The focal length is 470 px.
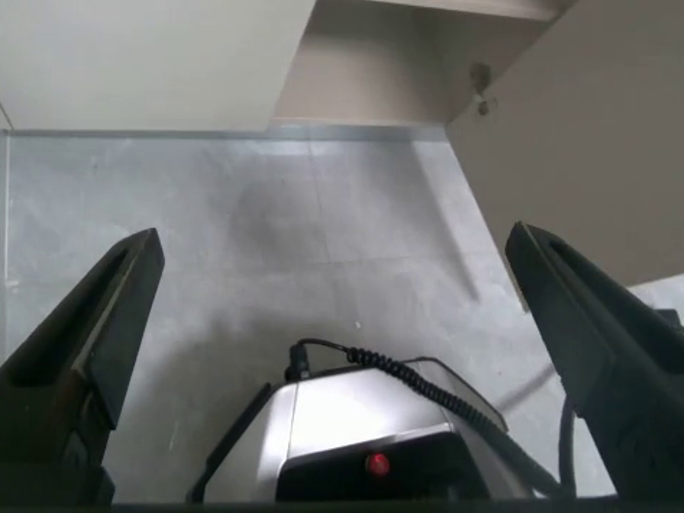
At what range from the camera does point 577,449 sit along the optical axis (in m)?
0.960

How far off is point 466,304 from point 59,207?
0.797 m

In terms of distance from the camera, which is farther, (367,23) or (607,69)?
(367,23)

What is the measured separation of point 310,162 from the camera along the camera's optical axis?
0.938m

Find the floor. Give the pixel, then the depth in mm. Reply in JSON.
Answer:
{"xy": [276, 212], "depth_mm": 892}

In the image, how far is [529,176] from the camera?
0.768m

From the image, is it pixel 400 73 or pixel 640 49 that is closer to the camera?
pixel 640 49

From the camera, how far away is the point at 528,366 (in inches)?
39.79

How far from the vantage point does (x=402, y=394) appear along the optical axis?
61.3 centimetres

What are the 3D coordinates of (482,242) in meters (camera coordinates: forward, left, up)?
(1.050, -0.303, 0.029)

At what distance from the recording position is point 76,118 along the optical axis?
0.664m

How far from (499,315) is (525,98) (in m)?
0.468

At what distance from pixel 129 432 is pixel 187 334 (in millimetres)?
174

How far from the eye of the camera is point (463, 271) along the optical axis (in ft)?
3.343

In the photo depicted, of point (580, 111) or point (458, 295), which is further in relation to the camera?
point (458, 295)

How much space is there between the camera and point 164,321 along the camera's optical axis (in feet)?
2.514

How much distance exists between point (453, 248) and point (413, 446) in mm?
515

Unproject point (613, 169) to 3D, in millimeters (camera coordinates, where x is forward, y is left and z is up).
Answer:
(648, -356, 114)
